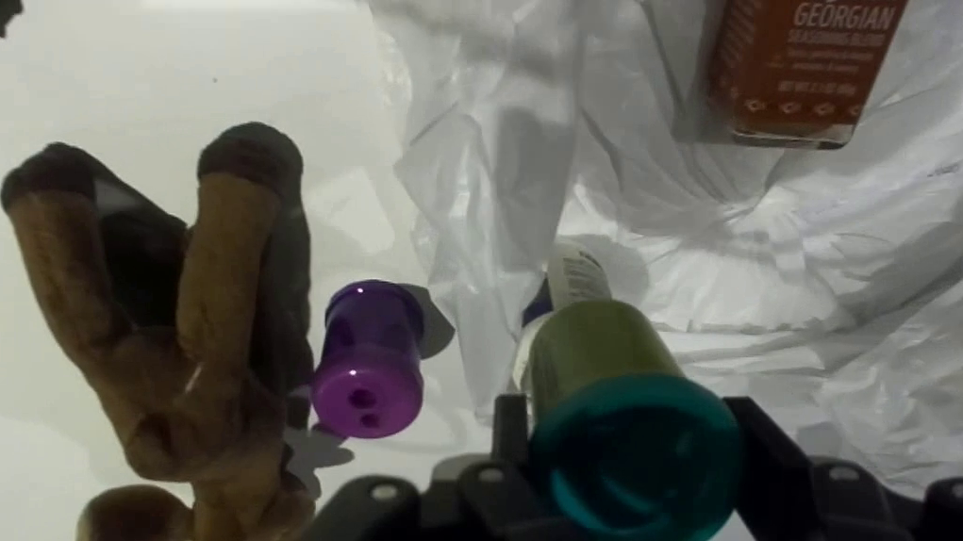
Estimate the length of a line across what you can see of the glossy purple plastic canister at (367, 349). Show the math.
Real size ≈ 7.1 cm
Edges: (366, 437), (369, 280)
Size in pixels = √((369 − 366)² + (437 − 280)²) = 157 px
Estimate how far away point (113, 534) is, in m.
0.293
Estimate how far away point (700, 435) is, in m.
0.158
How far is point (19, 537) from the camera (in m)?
0.428
